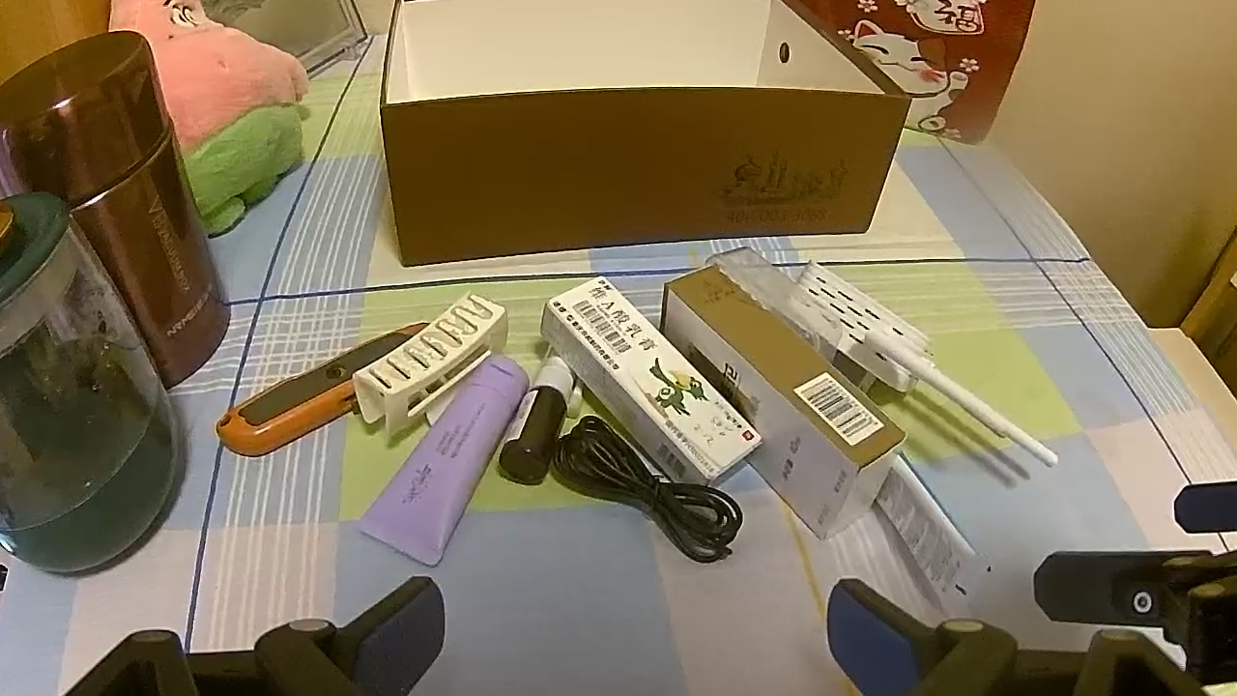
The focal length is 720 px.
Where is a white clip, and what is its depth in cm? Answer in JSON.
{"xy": [395, 390], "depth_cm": 32.5}
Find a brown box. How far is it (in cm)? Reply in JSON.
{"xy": [551, 115], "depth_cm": 39.0}
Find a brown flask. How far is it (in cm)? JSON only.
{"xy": [78, 124], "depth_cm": 24.3}
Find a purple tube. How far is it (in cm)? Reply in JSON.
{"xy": [422, 503], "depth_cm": 32.5}
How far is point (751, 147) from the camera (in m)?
0.440
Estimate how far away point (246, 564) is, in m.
0.304
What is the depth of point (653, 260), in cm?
47.6
